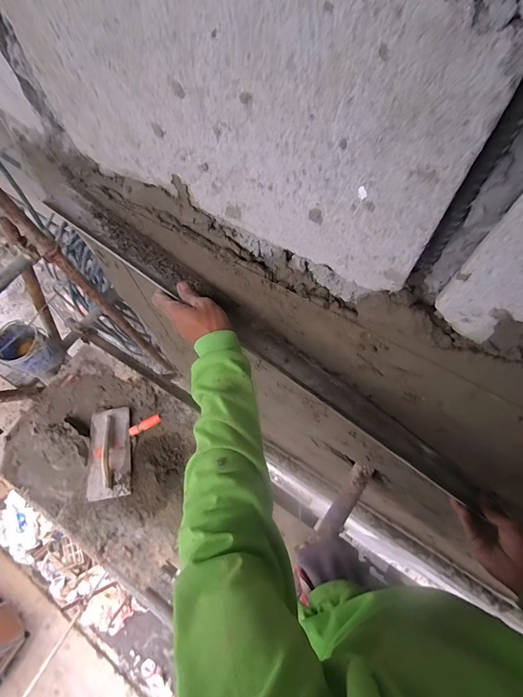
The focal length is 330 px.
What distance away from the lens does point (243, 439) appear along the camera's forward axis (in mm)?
363

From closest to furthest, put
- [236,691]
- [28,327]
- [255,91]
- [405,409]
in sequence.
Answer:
[236,691] → [255,91] → [405,409] → [28,327]

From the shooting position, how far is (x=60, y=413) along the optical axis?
1.340 meters

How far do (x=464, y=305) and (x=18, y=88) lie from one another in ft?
1.641

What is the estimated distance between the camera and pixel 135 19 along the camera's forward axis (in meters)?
0.220

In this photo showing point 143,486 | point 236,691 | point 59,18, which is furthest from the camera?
point 143,486

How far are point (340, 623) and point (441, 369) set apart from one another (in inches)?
13.19

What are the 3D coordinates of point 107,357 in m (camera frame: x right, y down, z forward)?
(-0.674, 0.040, 1.461)

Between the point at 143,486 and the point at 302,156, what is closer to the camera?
the point at 302,156

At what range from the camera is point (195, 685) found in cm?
20.3

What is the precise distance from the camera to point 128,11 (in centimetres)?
21.8

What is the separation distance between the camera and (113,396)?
1.368 metres

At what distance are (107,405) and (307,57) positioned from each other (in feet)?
4.543

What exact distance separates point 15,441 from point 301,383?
4.368 ft

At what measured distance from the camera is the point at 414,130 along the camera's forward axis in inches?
7.14

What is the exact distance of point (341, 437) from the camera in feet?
2.422

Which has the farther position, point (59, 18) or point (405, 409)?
point (405, 409)

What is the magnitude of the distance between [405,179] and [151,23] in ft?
0.628

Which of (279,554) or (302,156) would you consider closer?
(302,156)

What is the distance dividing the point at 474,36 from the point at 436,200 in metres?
0.078

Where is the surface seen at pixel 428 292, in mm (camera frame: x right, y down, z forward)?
(151, -50, 302)

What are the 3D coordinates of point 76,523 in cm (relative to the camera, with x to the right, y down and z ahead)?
(-63.4, 59.7, 114.5)

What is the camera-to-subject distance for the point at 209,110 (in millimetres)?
246
